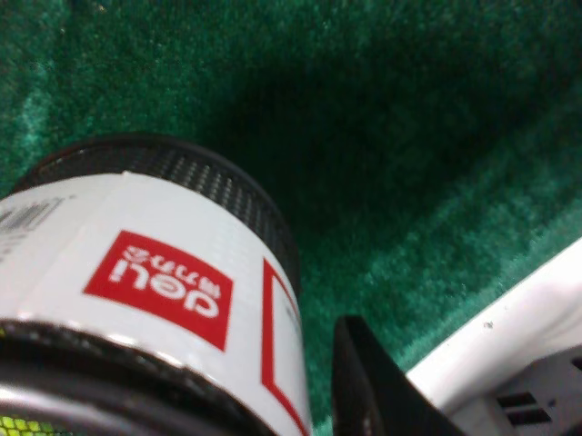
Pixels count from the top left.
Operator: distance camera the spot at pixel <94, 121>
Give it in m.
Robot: 0.227 m.
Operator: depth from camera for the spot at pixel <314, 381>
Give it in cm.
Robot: 27.6 cm.
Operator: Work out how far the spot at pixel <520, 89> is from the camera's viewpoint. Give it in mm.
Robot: 238 mm.
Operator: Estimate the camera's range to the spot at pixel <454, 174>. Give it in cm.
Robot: 24.7 cm.
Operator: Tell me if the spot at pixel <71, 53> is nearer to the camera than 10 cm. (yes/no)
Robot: No.
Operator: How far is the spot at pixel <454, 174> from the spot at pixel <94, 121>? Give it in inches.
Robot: 6.1 in.
